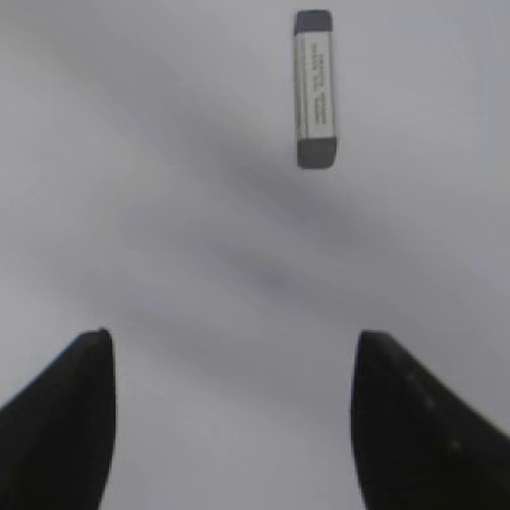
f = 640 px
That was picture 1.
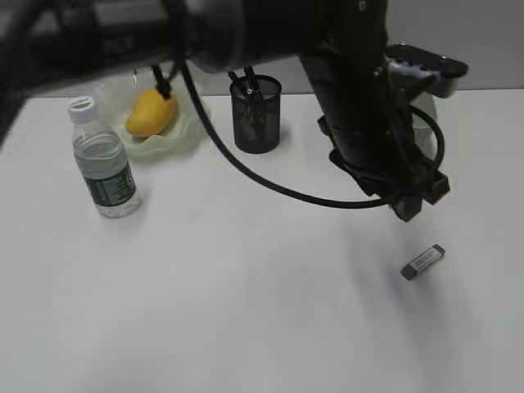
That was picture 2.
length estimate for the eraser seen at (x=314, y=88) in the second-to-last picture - 7 centimeters.
